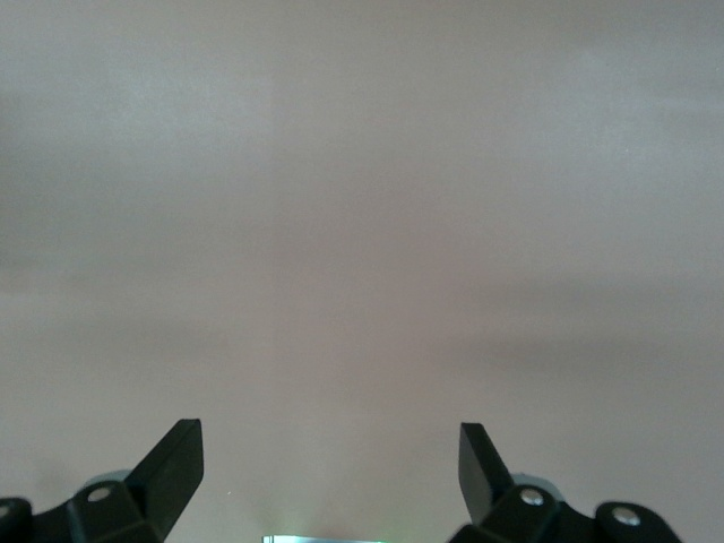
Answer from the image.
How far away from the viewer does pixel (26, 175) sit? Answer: I'd estimate 54.7 cm.
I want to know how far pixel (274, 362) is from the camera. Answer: 59.1 cm or so.
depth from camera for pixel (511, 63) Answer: About 50.3 cm from the camera.
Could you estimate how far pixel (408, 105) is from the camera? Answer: It's 51.6 cm away.
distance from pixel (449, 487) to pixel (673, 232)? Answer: Approximately 45.1 cm.
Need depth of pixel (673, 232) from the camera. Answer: 53.8 cm from the camera.
